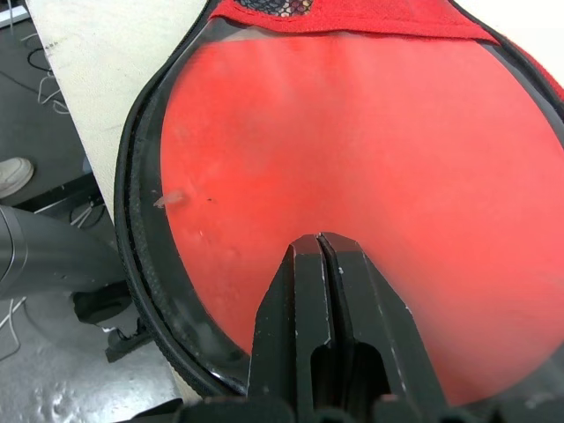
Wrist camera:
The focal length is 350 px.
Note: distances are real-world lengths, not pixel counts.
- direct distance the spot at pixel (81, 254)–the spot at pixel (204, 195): 400 millimeters
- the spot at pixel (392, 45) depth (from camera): 144 millimeters
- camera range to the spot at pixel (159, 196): 112 millimeters
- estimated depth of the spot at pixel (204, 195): 113 millimeters
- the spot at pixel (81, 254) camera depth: 438 millimeters
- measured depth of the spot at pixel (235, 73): 132 millimeters
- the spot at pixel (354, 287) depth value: 69 millimeters
